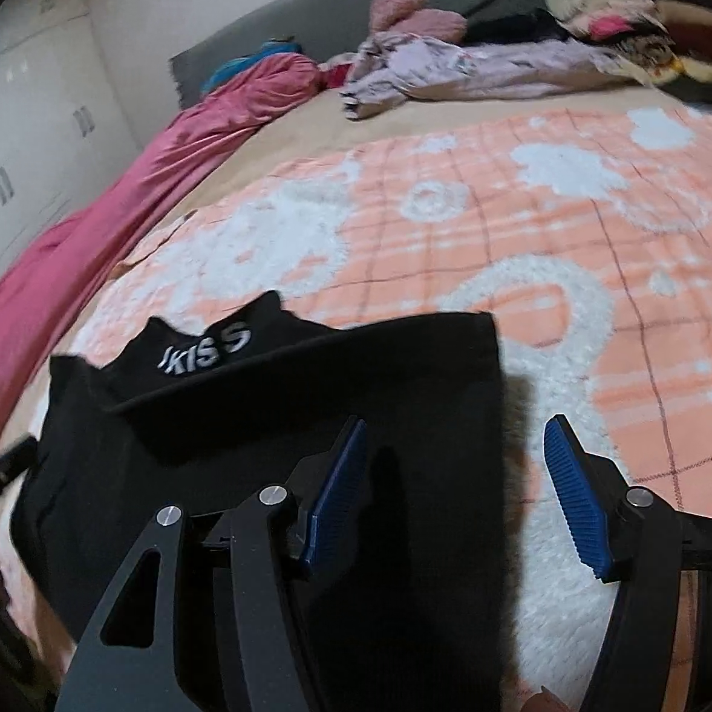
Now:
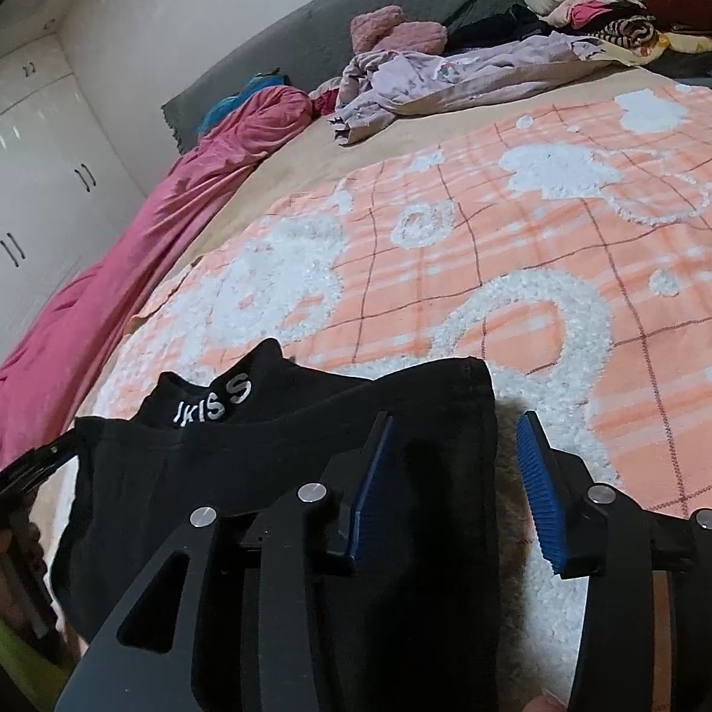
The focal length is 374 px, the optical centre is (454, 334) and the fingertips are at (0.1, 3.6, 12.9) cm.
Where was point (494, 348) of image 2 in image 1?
[502, 321]
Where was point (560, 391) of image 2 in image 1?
[564, 365]
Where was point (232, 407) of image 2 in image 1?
[226, 355]
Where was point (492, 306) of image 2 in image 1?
[500, 284]
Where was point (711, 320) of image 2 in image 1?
[703, 321]
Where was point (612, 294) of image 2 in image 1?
[614, 286]
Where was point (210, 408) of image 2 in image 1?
[201, 354]
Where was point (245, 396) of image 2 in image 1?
[241, 345]
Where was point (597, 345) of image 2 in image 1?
[600, 328]
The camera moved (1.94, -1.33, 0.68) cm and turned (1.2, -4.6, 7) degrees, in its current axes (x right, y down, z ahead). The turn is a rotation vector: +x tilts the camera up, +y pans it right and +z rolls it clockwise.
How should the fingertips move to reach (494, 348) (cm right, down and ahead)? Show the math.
In image 1: (502, 321)
Lens distortion: small
With the camera's turn undone = (502, 321) rotated by (-1.2, 4.6, -7) degrees = (531, 321)
Disparity in x = 531 − 494 = 37 px
Pixels from centre = 531 − 454 = 77 px
Depth = (focal length × move right − pixels from centre × move ahead) / disparity = (374 × 1.94 − 77 × 0.68) / 37 = (725.56 − 52.36) / 37 = 673.2 / 37 = 18.2 cm
Right of the camera = (x − centre x) × depth / focal length = (494 − 454) × 18.2 / 374 = 1.9 cm
Down from the camera = (y − centre y) × depth / focal length = (348 − 334) × 18.2 / 374 = 0.7 cm
From the fingertips = (right, down, depth) − fingertips = (1.9, 0.7, 18.2) − (0.1, 3.6, 12.9) = (1.8, -2.9, 5.3) cm
Is that point where the fingertips would close? no
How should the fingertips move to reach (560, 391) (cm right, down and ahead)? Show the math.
In image 1: (564, 365)
Lens distortion: small
With the camera's turn undone = (564, 365) rotated by (-1.2, 4.6, -7) degrees = (601, 358)
Disparity in x = 601 − 560 = 41 px
Pixels from centre = 601 − 454 = 147 px
Depth = (focal length × move right − pixels from centre × move ahead) / disparity = (374 × 1.94 − 147 × 0.68) / 41 = (725.56 − 99.96) / 41 = 625.6 / 41 = 15.3 cm
Right of the camera ≈ 4.5 cm
Down from the camera ≈ 2.4 cm
From the fingertips = (right, down, depth) − fingertips = (4.5, 2.4, 15.3) − (0.1, 3.6, 12.9) = (4.4, -1.2, 2.4) cm
Is that point where the fingertips would close? no
